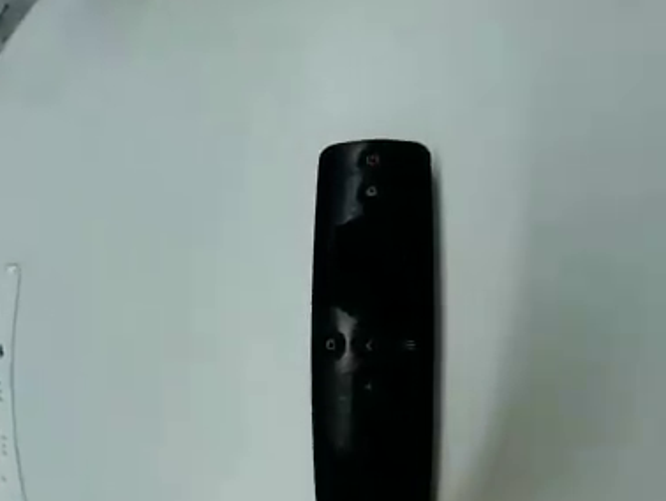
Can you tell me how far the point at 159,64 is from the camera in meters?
0.196

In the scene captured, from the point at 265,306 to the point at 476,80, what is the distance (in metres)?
0.126

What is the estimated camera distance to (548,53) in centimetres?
13.3

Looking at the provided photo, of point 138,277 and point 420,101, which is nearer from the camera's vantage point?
point 420,101

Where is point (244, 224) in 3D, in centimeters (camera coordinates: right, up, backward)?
(-3.6, 1.1, -15.0)

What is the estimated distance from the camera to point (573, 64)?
0.424 ft

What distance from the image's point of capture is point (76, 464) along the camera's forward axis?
15.7 centimetres

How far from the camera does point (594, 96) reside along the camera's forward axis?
124mm

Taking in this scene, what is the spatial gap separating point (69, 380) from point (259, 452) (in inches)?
5.20

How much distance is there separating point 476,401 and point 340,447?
5.0 centimetres

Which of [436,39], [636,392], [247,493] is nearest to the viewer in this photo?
[636,392]

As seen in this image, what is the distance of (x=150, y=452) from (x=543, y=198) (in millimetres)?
202

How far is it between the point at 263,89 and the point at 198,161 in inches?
1.76

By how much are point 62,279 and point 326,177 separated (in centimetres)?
17.6

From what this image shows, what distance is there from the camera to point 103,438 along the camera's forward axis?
154 mm

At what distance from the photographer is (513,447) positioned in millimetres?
105

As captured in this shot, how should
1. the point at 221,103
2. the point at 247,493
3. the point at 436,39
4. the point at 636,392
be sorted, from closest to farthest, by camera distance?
the point at 636,392, the point at 247,493, the point at 436,39, the point at 221,103

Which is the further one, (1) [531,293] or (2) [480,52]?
(2) [480,52]

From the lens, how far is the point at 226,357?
0.461 ft

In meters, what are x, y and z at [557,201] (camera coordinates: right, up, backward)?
(0.081, 0.022, -0.119)

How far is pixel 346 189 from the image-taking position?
11.7 cm

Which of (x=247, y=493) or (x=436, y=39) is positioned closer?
(x=247, y=493)

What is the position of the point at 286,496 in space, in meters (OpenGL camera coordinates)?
(-0.021, -0.094, -0.122)
